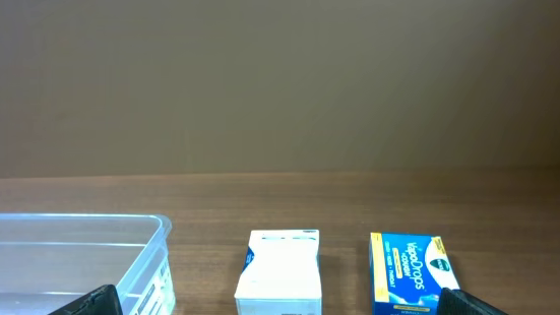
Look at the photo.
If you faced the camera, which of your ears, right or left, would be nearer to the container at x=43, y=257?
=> right
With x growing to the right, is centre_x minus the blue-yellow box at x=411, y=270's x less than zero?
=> yes
